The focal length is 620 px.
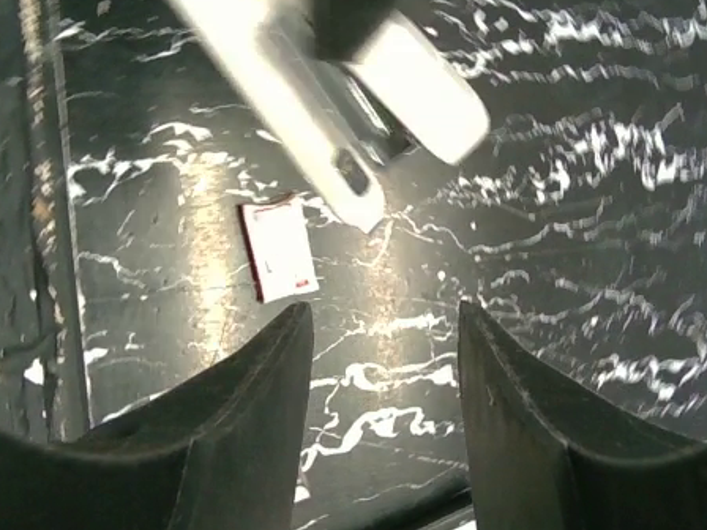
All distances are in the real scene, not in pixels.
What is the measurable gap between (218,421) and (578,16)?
547mm

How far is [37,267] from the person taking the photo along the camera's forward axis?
14.82 inches

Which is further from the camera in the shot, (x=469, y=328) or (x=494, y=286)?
(x=494, y=286)

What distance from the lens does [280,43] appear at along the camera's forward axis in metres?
0.16

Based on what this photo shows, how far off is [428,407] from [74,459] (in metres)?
0.47

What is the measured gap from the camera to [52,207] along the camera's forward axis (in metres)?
0.38

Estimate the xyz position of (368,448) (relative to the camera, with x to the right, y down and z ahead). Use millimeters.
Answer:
(12, 138, 474)

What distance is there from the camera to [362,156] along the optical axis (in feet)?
0.58

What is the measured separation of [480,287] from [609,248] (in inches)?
5.87

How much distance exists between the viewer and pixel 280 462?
110mm

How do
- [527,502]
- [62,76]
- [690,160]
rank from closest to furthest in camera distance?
[527,502], [62,76], [690,160]

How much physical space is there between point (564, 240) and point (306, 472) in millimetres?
289

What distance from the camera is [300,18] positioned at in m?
0.16

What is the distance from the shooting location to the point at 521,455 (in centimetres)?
8.0

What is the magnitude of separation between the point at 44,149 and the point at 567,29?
42.0 cm

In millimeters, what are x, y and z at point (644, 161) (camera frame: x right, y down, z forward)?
(278, -99, 570)

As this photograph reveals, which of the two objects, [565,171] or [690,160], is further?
[690,160]

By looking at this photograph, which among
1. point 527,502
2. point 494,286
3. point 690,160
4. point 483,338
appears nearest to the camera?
point 527,502

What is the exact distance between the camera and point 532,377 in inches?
3.79

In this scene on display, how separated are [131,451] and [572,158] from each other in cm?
52.8

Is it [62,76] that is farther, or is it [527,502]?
[62,76]

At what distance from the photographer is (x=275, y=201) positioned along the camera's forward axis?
424mm

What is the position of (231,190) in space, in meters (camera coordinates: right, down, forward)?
(-0.081, -0.050, 0.415)
